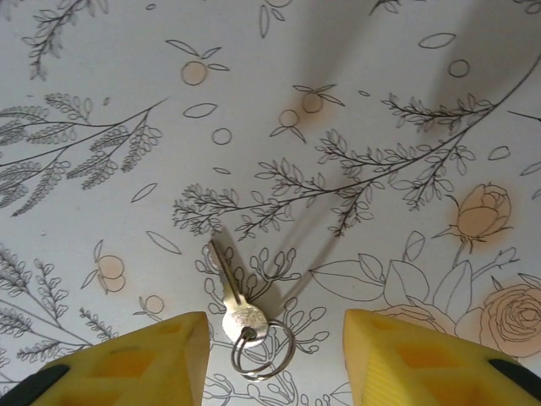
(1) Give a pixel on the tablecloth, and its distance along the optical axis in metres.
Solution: column 338, row 127, 0.108 metres
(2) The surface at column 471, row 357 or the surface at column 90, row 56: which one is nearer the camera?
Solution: The surface at column 471, row 357
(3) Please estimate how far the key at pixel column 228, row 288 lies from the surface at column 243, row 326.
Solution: 0.015 metres
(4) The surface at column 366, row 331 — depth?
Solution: 0.076 metres
